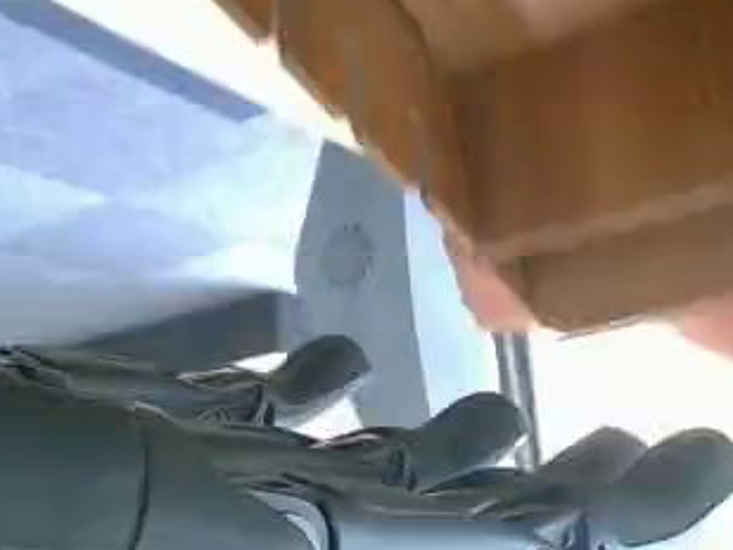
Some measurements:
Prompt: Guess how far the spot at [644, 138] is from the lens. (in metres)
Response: 0.229

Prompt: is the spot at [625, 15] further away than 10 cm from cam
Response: yep

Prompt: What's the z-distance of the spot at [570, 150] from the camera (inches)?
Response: 9.4

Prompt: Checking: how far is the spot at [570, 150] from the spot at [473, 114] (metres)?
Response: 0.031

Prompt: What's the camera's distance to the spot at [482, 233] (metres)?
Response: 0.248

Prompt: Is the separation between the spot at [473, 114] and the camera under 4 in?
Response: nope

